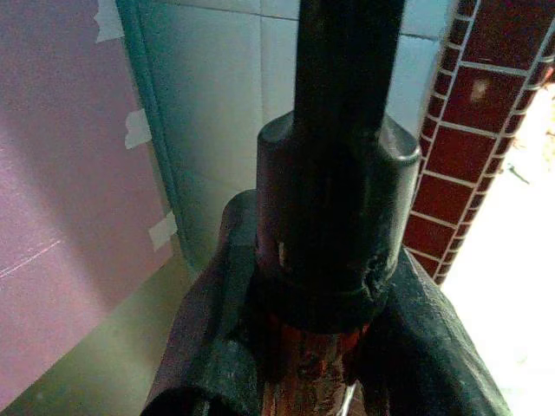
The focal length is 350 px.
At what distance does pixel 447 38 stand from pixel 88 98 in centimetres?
29.6

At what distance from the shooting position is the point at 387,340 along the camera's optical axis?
0.061 m

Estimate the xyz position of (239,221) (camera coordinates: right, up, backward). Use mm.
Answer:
(-8, -3, -76)

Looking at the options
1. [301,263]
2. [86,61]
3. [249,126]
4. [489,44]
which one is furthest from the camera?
[249,126]

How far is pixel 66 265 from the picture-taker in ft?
1.136

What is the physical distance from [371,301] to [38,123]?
0.307 m

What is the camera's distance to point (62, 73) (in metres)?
0.283

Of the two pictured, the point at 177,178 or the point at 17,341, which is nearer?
the point at 17,341

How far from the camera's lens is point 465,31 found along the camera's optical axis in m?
0.241

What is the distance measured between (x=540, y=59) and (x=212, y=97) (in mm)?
308

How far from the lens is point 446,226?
1.085 feet

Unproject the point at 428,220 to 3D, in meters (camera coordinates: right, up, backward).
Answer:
(0.143, -0.013, -0.338)

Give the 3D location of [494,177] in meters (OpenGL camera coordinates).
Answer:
(0.173, 0.024, -0.282)

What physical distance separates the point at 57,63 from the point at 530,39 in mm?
337

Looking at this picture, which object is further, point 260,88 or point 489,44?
point 260,88

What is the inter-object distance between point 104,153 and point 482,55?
0.333m

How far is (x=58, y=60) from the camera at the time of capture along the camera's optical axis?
277 millimetres

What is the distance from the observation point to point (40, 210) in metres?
0.302

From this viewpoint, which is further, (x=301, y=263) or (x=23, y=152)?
(x=23, y=152)

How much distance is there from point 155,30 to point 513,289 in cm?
104.6

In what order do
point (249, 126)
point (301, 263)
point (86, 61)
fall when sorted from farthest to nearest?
1. point (249, 126)
2. point (86, 61)
3. point (301, 263)

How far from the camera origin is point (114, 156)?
36.2 cm

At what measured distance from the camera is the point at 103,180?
1.166 feet
